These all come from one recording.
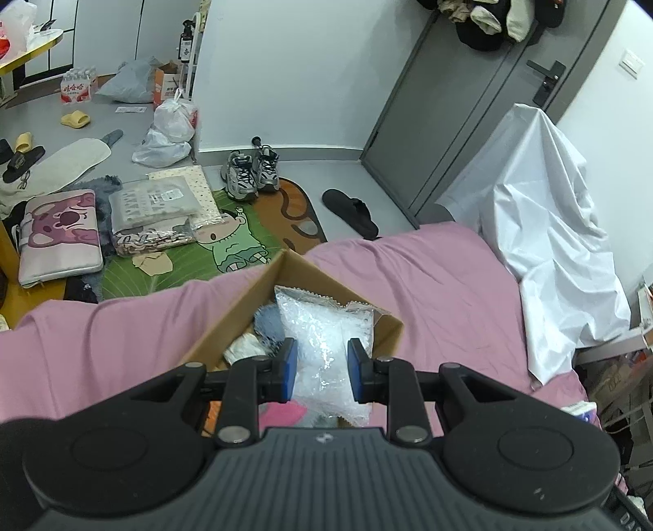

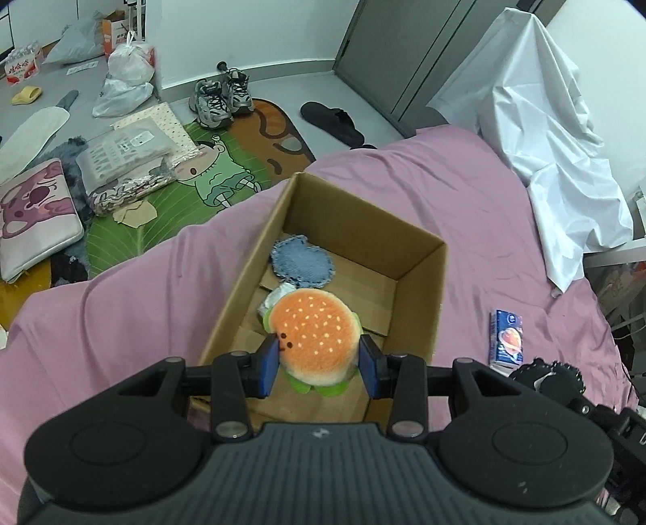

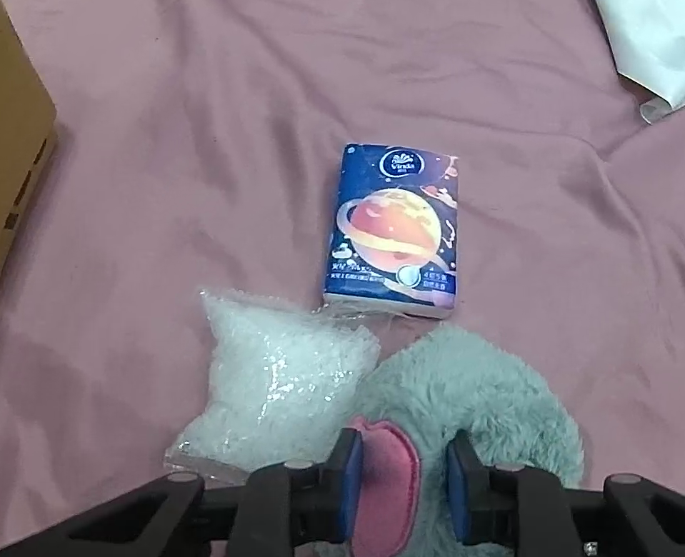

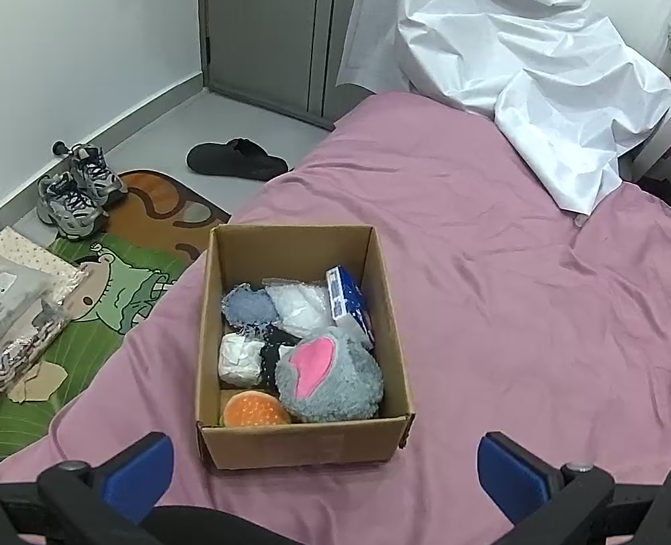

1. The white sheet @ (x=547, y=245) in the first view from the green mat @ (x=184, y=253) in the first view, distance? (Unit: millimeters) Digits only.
1055
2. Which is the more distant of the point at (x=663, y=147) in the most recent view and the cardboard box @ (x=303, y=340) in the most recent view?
point at (x=663, y=147) in the most recent view
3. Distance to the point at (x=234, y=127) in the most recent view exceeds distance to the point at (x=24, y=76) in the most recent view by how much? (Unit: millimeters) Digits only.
502
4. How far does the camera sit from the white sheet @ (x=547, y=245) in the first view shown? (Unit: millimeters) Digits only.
631
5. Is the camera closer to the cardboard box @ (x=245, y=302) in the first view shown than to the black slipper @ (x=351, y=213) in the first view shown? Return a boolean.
True
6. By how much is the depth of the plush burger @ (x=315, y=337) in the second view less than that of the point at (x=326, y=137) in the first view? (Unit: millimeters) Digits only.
1281
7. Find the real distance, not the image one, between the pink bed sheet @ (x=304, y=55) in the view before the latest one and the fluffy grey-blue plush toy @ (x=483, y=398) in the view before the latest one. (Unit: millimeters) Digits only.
203
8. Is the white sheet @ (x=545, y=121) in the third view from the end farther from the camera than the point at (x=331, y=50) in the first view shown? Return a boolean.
False
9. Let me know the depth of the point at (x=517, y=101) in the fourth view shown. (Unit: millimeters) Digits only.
793
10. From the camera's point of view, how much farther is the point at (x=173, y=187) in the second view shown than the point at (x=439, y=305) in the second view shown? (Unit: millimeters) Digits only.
577
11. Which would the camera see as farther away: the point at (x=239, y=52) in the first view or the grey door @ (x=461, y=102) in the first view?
grey door @ (x=461, y=102) in the first view
